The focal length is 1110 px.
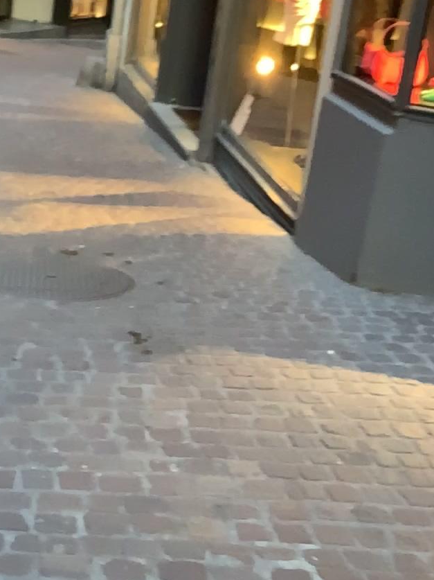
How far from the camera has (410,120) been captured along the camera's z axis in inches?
193

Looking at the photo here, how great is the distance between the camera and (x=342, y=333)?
4298 millimetres

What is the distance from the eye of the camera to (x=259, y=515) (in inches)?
107

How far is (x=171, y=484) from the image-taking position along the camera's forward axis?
2.83 meters

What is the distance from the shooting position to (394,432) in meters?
3.36

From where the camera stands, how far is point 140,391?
3.45 m

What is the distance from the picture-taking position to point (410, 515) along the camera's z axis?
283cm

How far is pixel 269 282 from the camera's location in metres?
4.93

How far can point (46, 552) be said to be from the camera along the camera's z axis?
95.6 inches
